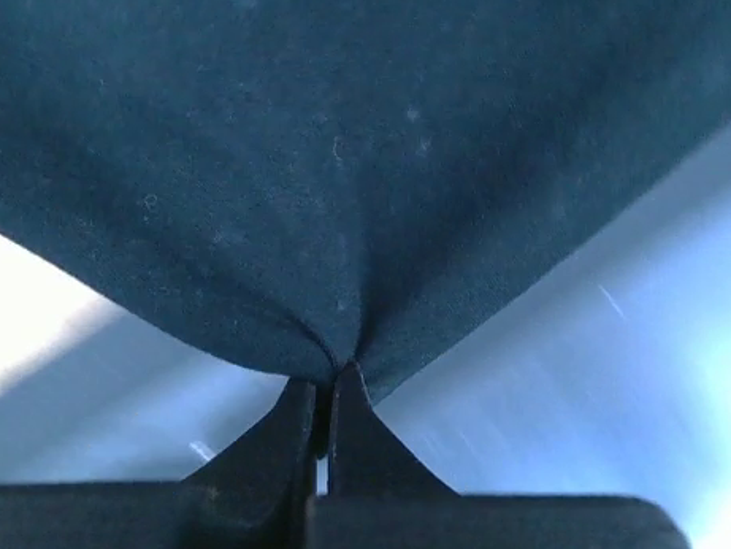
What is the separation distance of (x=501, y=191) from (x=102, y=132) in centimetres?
10.2

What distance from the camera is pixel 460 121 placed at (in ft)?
0.526

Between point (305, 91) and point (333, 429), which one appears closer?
point (333, 429)

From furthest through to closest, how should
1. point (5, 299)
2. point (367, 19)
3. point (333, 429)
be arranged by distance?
1. point (5, 299)
2. point (367, 19)
3. point (333, 429)

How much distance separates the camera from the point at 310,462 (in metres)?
0.086

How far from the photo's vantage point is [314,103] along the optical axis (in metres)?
0.155

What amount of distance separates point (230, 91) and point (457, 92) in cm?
5.6

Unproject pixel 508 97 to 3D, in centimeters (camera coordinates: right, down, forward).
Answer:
(3.6, -4.5, 16.0)

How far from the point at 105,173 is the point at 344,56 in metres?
0.066

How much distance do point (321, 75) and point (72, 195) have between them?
69 mm

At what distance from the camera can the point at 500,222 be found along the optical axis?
0.545 feet

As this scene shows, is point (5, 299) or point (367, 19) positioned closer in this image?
point (367, 19)

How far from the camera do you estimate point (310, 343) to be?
14.7 centimetres

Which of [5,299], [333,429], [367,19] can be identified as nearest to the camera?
[333,429]

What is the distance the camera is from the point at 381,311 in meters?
0.158

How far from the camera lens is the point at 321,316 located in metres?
0.151

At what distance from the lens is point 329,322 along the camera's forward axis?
15.0 centimetres

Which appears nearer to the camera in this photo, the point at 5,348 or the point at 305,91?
the point at 305,91

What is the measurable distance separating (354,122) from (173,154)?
4.6cm

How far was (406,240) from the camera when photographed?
16.2 centimetres

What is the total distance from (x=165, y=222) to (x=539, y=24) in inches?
4.12

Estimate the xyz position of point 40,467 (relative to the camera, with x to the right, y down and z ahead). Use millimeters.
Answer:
(-123, 73, 228)

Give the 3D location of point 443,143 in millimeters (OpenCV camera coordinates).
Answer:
(20, -34, 161)
